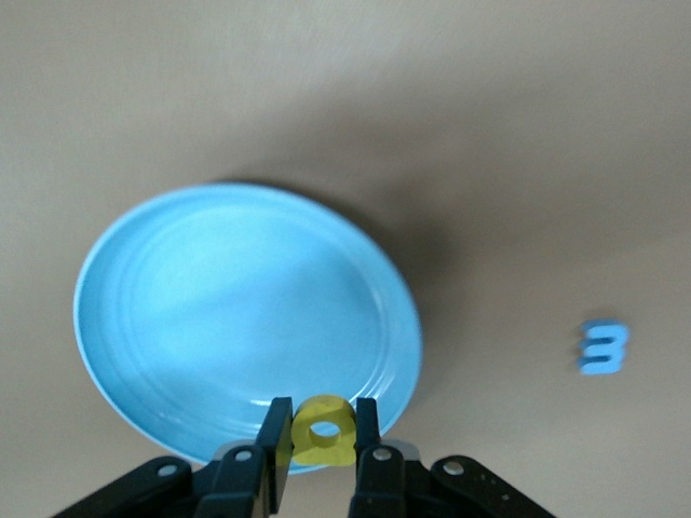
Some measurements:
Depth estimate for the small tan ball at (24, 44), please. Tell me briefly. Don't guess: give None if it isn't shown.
None
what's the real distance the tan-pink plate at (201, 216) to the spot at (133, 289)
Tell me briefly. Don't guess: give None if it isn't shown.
None
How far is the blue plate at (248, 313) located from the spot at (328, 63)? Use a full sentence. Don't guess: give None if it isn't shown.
Going straight from the blue plate at (248, 313) to the spot at (328, 63) covers 0.146 meters.
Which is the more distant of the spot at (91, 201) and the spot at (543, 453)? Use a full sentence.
Between the spot at (543, 453) and the spot at (91, 201), the one that lies farther from the camera is the spot at (543, 453).
